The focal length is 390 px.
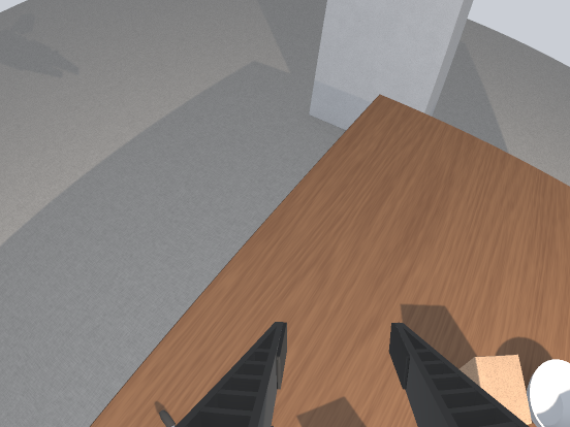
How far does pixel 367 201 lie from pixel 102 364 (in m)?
0.92

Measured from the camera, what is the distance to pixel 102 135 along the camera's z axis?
1.73 m

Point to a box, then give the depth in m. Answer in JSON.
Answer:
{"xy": [501, 382], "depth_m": 0.377}

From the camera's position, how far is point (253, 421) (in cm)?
8.8

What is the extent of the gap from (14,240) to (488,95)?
9.425 ft

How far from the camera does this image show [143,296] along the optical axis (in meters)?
1.20

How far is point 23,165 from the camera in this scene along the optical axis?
1.55 metres

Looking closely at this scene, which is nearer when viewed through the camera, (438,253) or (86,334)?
(438,253)

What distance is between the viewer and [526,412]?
350 millimetres

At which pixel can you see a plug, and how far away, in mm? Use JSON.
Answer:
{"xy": [167, 420], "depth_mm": 391}

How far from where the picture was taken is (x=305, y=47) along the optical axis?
8.222ft

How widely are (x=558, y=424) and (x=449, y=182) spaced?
0.49m

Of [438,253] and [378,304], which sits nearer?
[378,304]

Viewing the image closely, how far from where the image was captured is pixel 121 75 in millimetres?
2109

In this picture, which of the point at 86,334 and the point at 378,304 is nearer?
the point at 378,304

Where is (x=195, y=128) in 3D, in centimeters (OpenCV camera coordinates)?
(-43.0, -40.5, 180.1)

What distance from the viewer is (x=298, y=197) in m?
0.66

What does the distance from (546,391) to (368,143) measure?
1.861ft

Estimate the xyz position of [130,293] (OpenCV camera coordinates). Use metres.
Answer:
(-0.513, 0.263, 1.204)

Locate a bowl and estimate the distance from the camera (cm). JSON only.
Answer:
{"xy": [559, 399], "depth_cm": 42.2}
